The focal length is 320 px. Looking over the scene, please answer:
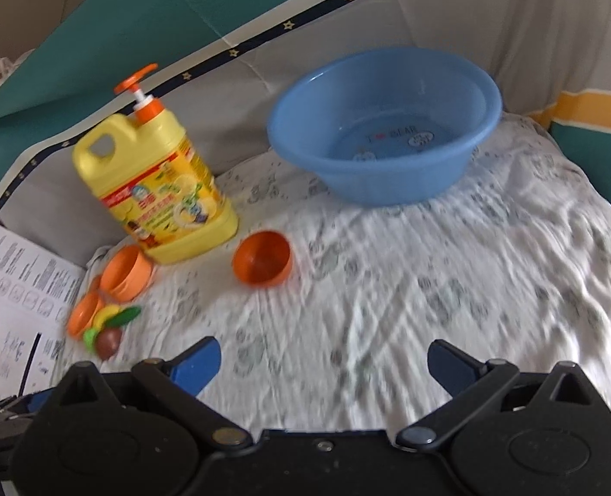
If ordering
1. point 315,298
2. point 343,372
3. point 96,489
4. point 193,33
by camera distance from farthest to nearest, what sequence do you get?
1. point 193,33
2. point 315,298
3. point 343,372
4. point 96,489

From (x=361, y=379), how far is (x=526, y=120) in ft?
1.481

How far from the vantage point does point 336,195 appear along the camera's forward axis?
392 millimetres

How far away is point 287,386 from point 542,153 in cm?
39.5

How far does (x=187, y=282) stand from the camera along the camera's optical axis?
402 millimetres

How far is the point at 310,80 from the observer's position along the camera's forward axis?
1.342ft

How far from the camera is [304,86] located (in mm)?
407

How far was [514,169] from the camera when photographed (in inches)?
12.29

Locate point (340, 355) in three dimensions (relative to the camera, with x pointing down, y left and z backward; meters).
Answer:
(0.092, -0.030, -0.264)

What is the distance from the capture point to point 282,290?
0.336m

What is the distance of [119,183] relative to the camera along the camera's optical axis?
1.121 feet

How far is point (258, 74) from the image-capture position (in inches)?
17.32

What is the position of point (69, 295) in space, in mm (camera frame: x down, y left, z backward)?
(99, 533, -576)

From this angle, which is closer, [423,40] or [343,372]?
[343,372]

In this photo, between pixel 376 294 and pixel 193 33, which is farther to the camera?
pixel 193 33

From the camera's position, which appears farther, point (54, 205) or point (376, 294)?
point (54, 205)

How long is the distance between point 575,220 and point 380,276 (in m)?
0.217

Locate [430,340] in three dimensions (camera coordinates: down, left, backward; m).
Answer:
(0.074, -0.101, -0.240)

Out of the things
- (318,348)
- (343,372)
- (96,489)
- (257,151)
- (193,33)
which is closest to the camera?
(96,489)

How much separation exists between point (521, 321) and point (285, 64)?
1.471 ft

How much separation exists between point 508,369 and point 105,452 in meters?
0.102

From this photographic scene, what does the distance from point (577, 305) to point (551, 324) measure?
0.109 feet

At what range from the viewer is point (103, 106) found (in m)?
0.457
